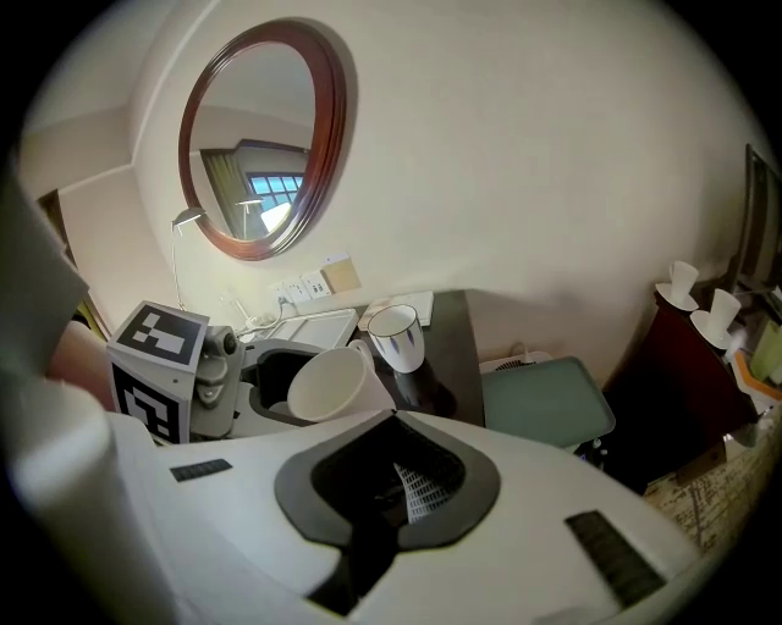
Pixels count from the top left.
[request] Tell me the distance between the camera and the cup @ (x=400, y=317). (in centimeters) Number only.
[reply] 29.6
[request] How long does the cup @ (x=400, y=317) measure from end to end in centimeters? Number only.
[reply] 10.8
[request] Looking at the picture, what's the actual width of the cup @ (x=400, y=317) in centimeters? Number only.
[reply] 6.7
